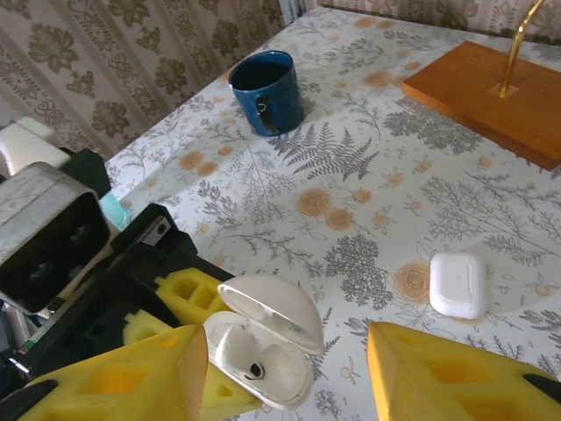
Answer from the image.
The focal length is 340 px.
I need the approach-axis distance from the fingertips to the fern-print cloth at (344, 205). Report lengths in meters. 0.287
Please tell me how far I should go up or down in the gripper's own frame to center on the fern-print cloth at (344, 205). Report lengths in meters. 0.089 down
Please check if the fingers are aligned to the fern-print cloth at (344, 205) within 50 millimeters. No.
